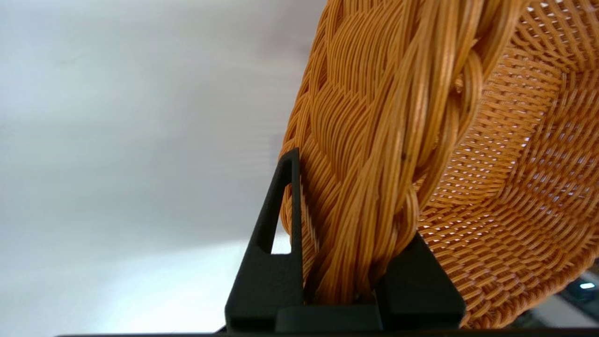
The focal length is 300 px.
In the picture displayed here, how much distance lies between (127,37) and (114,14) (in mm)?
12

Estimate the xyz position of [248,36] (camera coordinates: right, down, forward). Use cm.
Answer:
(-3.5, -8.5, 18.7)

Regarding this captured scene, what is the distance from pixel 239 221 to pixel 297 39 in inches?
5.93

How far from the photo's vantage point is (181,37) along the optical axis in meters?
0.169

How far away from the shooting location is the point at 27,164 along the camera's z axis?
0.162 metres

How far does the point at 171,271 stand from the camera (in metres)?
0.246

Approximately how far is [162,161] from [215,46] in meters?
0.082

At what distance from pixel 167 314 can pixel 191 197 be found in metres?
0.123

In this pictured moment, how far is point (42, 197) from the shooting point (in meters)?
0.173

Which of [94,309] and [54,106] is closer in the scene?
[54,106]

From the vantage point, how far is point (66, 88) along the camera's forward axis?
0.155 metres

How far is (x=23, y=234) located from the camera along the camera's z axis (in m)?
0.178

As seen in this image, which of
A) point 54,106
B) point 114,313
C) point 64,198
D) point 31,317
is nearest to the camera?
point 54,106

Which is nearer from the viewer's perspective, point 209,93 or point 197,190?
point 209,93

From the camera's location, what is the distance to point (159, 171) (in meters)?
0.201

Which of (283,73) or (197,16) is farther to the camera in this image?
(283,73)

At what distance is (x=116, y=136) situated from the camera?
177mm

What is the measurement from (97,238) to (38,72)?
109 millimetres

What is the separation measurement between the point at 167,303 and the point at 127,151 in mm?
149

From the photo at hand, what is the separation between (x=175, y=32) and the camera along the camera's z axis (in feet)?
0.547

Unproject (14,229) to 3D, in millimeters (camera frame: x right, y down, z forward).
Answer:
(-169, 33, 174)

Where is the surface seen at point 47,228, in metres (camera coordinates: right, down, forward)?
(-0.157, 0.034, 0.183)

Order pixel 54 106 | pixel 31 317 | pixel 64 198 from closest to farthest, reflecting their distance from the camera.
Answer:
1. pixel 54 106
2. pixel 64 198
3. pixel 31 317
